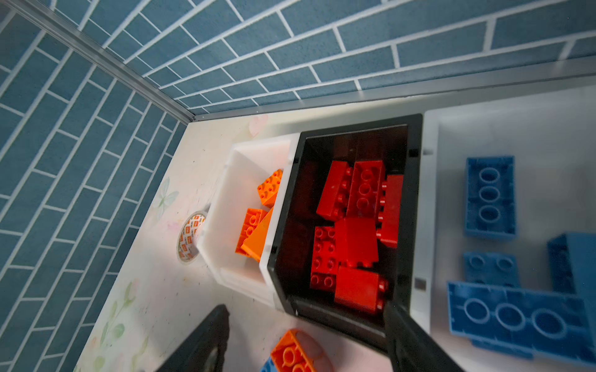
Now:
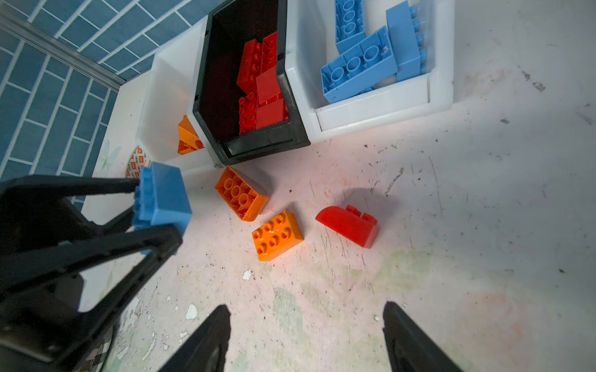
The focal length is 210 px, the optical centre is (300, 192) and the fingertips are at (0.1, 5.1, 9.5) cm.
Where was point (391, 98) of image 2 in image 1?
out of view
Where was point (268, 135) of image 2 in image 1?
[353, 327]
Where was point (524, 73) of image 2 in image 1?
out of view
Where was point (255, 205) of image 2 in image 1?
out of view
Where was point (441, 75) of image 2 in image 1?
out of view
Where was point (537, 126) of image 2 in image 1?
out of view
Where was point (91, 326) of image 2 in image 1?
out of view
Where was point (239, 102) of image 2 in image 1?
[315, 230]
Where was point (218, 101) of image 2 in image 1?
[293, 233]
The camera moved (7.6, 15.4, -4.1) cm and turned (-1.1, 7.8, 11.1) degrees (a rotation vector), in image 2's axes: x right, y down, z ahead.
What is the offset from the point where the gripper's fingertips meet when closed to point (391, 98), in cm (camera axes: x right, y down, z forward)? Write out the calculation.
In image 1: out of view, so can't triangulate
Depth by eye ≈ 17.5 cm
Right of the camera ≈ 7.6 cm
Down from the camera ≈ -7.4 cm
From the fingertips = (right, down, depth) − fingertips = (7.6, -7.4, 17.5) − (0.1, 5.1, 9.5) = (7.5, -12.5, 8.0) cm
Between the fingers? no
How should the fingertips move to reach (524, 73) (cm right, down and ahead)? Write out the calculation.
In image 1: out of view, so can't triangulate
Depth by eye ≈ 17.0 cm
Right of the camera ≈ 18.2 cm
Down from the camera ≈ -9.1 cm
From the fingertips = (right, down, depth) − fingertips = (18.2, -9.1, 17.0) − (0.1, 5.1, 9.5) = (18.1, -14.2, 7.5) cm
Between the fingers? no
